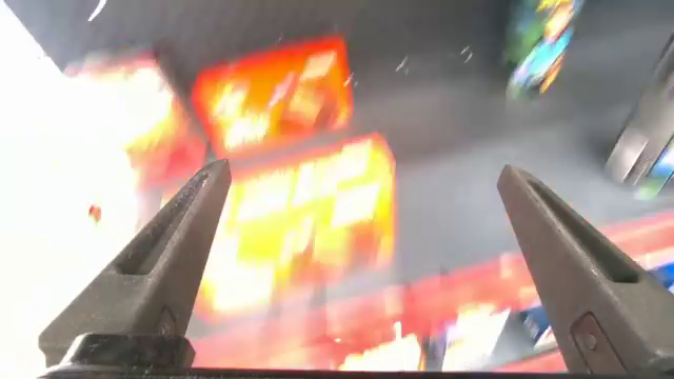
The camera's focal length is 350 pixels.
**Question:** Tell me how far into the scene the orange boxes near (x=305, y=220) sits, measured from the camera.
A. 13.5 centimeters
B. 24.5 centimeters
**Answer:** B

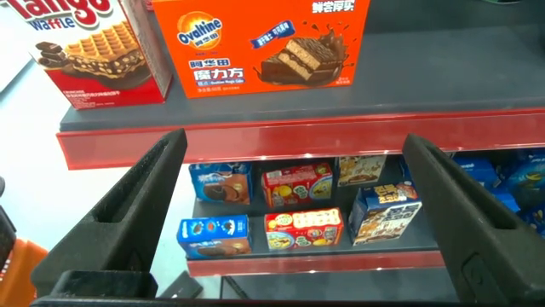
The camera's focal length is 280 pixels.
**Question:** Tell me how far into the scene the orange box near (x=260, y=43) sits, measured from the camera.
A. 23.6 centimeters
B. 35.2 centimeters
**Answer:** A

